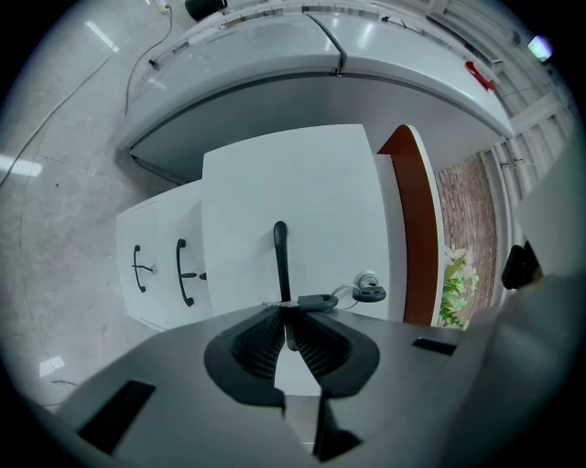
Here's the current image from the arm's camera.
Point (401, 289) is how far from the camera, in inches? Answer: I'd estimate 7 in.
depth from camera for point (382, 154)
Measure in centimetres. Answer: I'd say 21 cm.
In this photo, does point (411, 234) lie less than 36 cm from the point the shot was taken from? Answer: Yes.
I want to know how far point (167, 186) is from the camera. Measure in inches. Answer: Close to 19 in.
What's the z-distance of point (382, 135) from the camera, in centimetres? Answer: That's 38 cm.
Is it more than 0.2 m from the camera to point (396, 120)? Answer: Yes.
